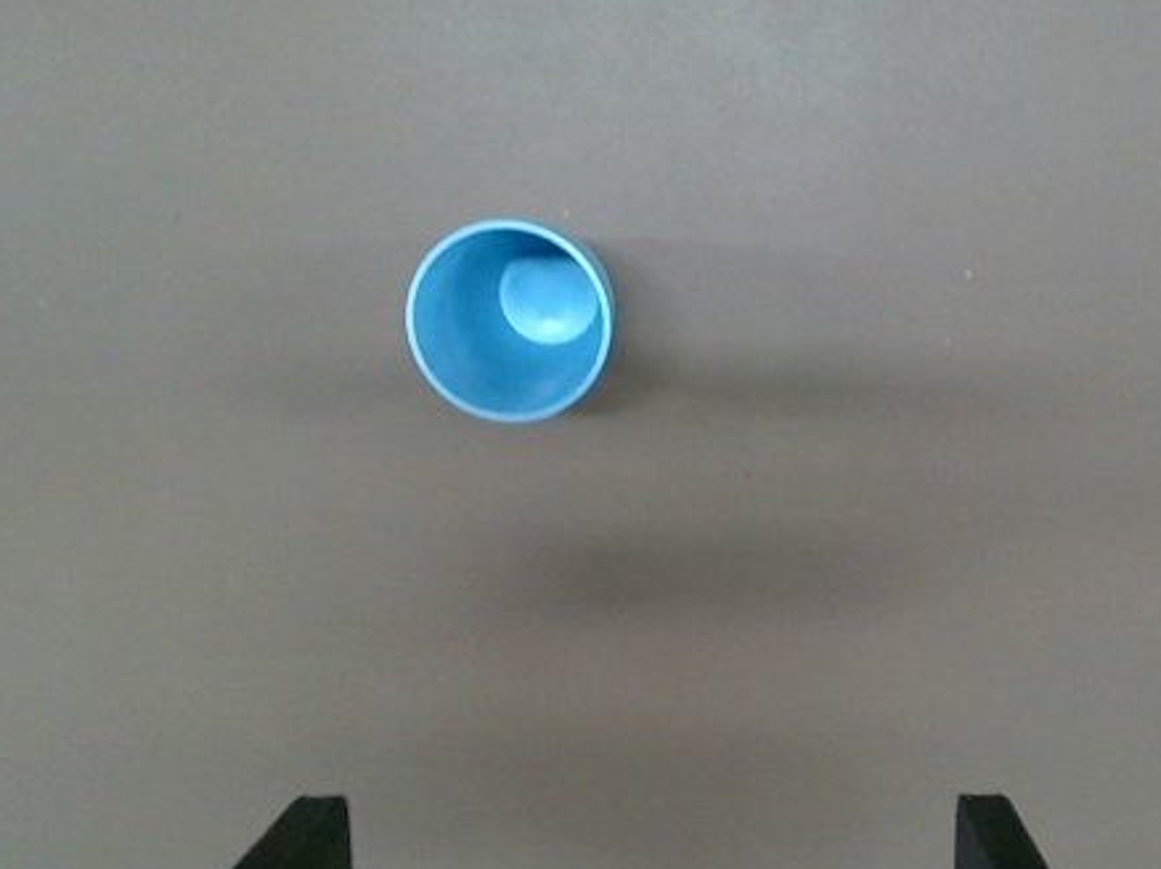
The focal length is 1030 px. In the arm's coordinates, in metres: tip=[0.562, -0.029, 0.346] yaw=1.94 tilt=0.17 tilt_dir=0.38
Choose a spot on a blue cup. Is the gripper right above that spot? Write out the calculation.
Blue cup: at (510, 300)
Where the gripper would land: (698, 368)
Offset right in the image ≈ -0.089 m
Offset up in the image ≈ 0.036 m
Image right, in the arm's axes = (cos(yaw), sin(yaw)) = (cos(1.94), sin(1.94)) = (-0.361, 0.933)
Image up, in the arm's axes = (-sin(yaw), cos(yaw)) = (-0.933, -0.361)
Move = offset right × image right + offset up × image up = -0.089 × (-0.361, 0.933) + 0.036 × (-0.933, -0.361) = (-0.001, -0.096) m
New position = tip + move = (0.562, -0.029) + (-0.001, -0.096) = (0.561, -0.125) m
Distance to move = √((-0.001)² + (-0.096)²) = 0.096 m
Lined up (within 0.02 m)? 0.096 ≥ 0.02, so no
